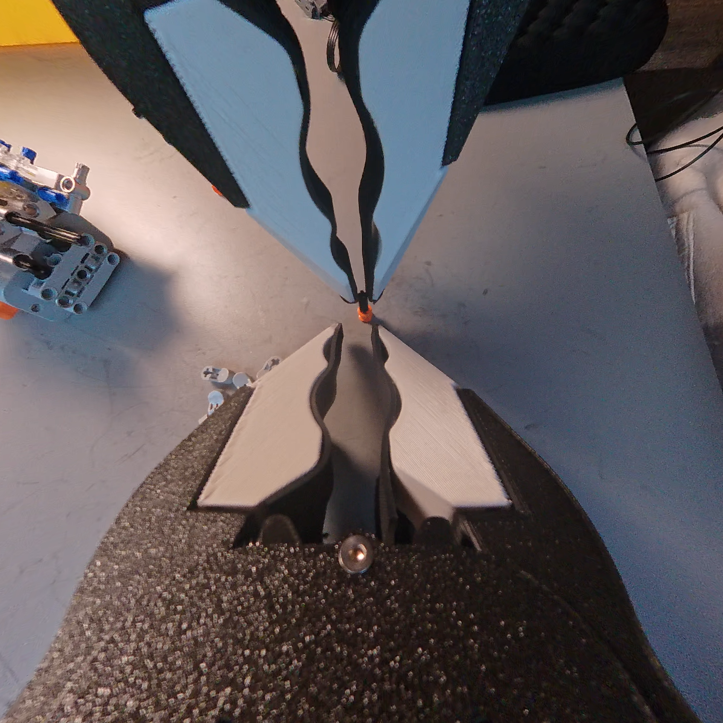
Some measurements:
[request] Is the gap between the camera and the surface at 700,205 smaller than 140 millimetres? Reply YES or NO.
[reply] NO
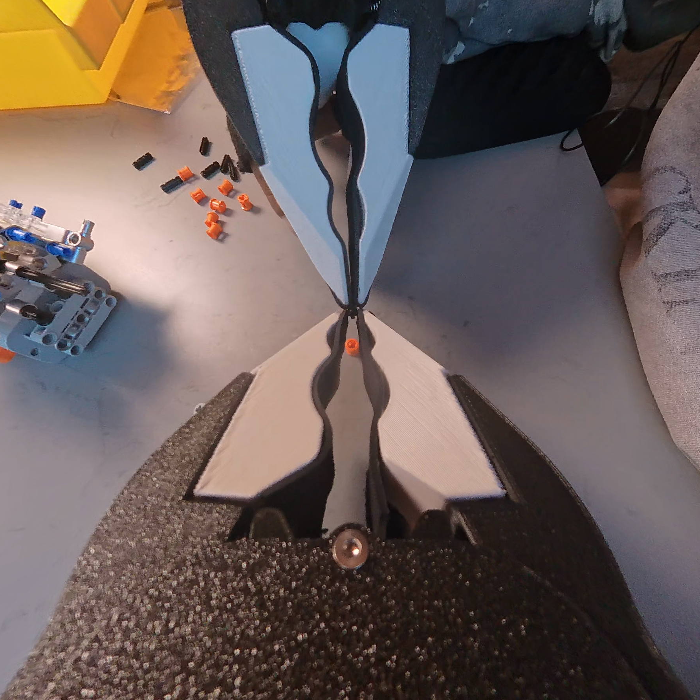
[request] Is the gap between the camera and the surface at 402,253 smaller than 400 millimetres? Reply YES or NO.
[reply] YES
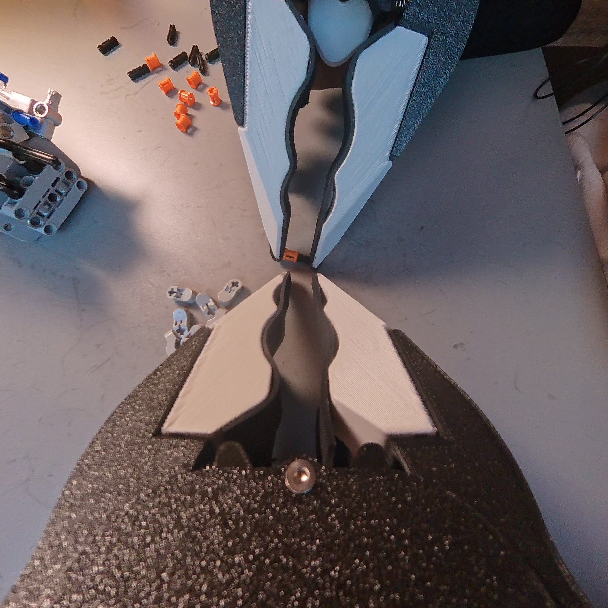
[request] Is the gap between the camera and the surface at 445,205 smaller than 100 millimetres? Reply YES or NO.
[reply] NO
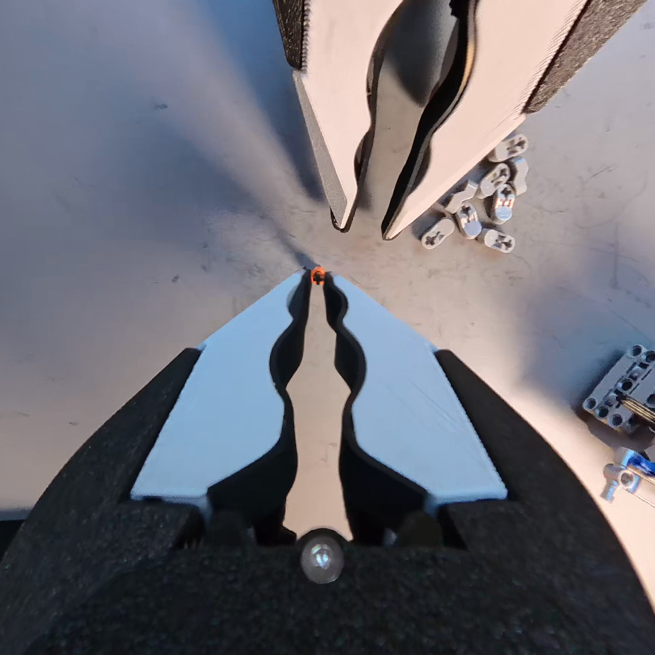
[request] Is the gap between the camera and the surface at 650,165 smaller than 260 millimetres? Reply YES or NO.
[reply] YES
